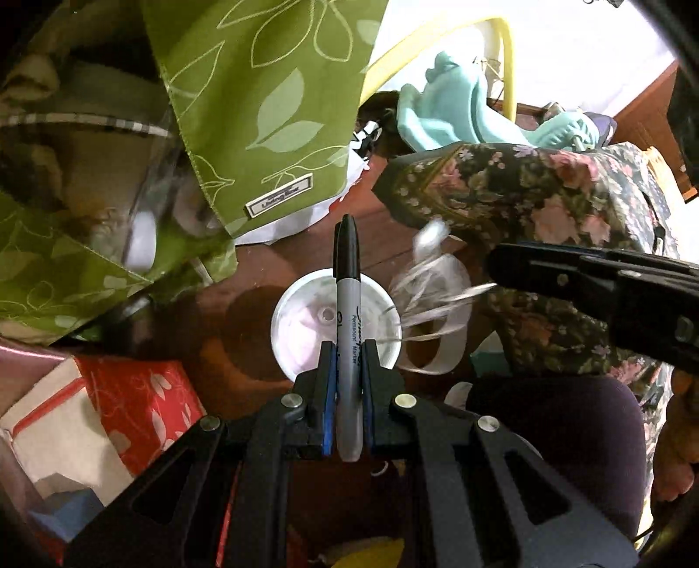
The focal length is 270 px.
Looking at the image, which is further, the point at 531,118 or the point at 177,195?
the point at 531,118

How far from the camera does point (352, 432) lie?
0.10m

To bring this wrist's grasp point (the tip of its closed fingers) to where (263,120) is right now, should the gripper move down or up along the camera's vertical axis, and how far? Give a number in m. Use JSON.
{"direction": "up", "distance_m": 0.126}

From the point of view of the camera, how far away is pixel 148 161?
0.12 m

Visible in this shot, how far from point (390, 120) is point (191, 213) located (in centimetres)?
73.1

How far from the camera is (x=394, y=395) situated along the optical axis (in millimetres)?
83

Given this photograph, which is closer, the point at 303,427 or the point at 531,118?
the point at 303,427

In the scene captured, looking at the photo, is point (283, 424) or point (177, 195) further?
point (177, 195)

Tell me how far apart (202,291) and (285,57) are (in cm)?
52.3

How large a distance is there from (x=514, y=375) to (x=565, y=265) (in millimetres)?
369

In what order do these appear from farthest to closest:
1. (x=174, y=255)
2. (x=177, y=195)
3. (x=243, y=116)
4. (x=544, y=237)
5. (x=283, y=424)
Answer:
(x=544, y=237)
(x=174, y=255)
(x=177, y=195)
(x=243, y=116)
(x=283, y=424)

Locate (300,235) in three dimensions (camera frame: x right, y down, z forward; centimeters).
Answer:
(-11.0, -10.3, 59.3)

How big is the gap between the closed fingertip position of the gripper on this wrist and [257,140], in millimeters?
132

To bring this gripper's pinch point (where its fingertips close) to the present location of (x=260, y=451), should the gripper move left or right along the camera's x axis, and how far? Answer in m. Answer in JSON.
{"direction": "left", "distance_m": 0.023}

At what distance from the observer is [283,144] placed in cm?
15.5

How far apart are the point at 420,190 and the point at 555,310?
0.720 ft

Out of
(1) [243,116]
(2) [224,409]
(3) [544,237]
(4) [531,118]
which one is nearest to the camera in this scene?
(1) [243,116]

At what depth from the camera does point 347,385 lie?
10.4 cm

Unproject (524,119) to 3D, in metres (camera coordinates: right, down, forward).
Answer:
(0.958, -0.884, 1.034)

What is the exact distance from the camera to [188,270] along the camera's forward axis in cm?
40.4

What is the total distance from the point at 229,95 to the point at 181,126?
3.0 centimetres

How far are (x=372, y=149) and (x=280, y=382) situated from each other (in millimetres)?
638

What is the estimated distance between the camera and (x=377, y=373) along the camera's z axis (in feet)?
0.31

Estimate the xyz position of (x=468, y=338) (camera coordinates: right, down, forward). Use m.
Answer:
(0.301, 0.143, 0.619)

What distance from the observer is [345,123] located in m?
0.17

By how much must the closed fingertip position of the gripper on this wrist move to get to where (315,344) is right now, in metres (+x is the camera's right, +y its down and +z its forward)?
(-0.066, 0.088, 0.377)

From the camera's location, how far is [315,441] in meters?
0.07
